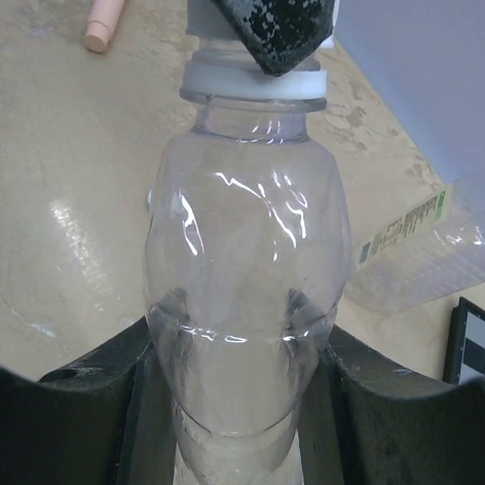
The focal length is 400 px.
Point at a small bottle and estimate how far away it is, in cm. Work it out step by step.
Position in the image: (469, 235)
Edges: (436, 194), (471, 285)
Size in the image = √((471 − 436)² + (285 − 194)²) = 97 px
Physical size ≈ 9.0 cm
Distance = focal length × physical size / size in the image = 400 × 9.0 / 97 = 37.1 cm
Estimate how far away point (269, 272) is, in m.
0.081
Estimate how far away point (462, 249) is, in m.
0.346
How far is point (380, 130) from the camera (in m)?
0.616
